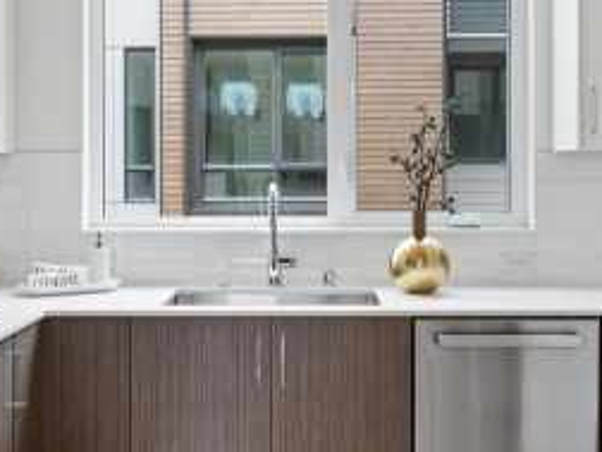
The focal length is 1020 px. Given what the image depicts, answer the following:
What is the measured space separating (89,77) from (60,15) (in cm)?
27

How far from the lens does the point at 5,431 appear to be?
286cm

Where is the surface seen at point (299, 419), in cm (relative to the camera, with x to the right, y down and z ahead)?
(-1, 60, 324)

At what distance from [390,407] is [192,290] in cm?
89

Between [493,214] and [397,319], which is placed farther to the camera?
[493,214]

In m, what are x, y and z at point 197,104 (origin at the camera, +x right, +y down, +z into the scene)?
(-0.41, -0.48, 3.94)

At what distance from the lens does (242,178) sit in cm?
395

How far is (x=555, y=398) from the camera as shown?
327 centimetres

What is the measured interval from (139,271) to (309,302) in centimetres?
66

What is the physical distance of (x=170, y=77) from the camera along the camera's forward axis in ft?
12.9

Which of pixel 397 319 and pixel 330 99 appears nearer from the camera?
pixel 397 319

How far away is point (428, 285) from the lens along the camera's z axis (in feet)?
11.5

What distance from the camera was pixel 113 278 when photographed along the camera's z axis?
12.2ft

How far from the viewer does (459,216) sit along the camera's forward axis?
12.9 ft

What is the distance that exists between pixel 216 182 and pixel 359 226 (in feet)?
1.90

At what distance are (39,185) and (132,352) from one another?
0.91 meters

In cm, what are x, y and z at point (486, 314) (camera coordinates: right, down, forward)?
(58, 27, 323)

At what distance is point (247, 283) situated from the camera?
3815mm

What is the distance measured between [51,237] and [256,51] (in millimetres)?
1061

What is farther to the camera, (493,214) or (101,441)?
(493,214)

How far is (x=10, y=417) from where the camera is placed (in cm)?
290
